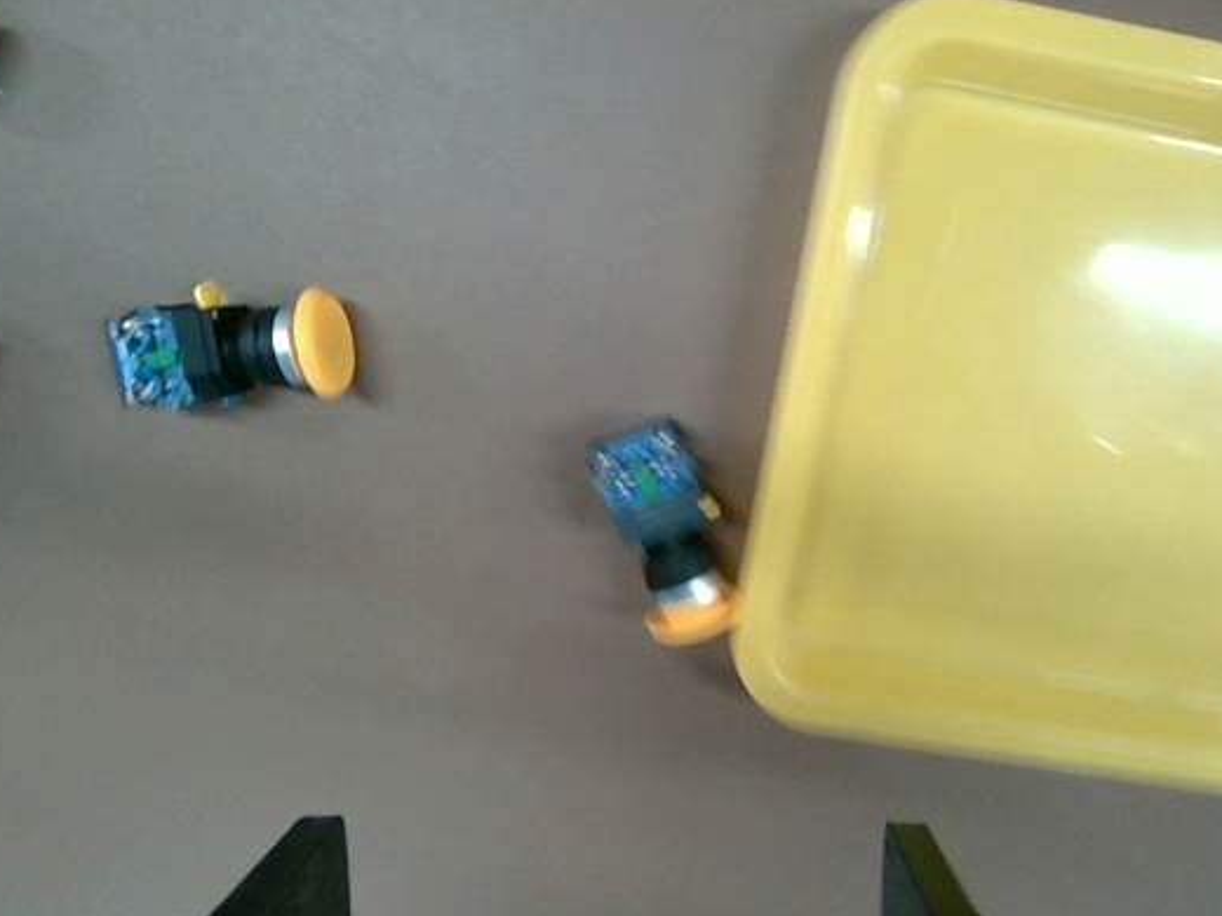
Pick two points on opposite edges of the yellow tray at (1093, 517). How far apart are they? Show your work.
True span ≈ 27.3 cm
Edges: (1076, 766), (1182, 39)
Span in pixels = sqrt((1182 - 1076)^2 + (766 - 39)^2) = 735 px
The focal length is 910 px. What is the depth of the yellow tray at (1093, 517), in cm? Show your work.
Distance from the camera = focal length * true span / span in pixels = 910 * 27.3 / 735 = 33.8 cm
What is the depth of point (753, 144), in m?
0.332
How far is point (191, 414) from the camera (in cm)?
35.3
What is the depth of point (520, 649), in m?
0.380
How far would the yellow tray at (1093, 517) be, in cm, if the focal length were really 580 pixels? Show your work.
Distance from the camera = focal length * true span / span in pixels = 580 * 27.3 / 735 = 21.5 cm
